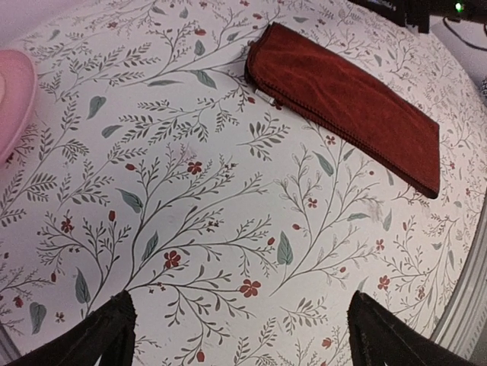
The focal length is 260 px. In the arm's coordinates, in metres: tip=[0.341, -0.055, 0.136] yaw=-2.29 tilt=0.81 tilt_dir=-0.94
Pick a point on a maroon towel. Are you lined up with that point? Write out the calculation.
Maroon towel: pixel (308, 79)
Going straight down, the gripper lands at: (209, 286)
Error right in the image ≈ 0.115 m
Error up in the image ≈ 0.242 m
Image right, in the arm's axes = (cos(yaw), sin(yaw)) = (cos(-2.29), sin(-2.29)) = (-0.659, -0.752)
Image up, in the arm's axes = (-sin(yaw), cos(yaw)) = (0.752, -0.659)
Move = error right × image right + error up × image up = 0.115 × (-0.659, -0.752) + 0.242 × (0.752, -0.659) = (0.106, -0.246) m
Goal = tip + move = (0.341, -0.055) + (0.106, -0.246) = (0.447, -0.301) m
Distance to move = √(0.106² + (-0.246)²) = 0.268 m
Lined up (within 0.02 m)? 0.268 ≥ 0.02, so no
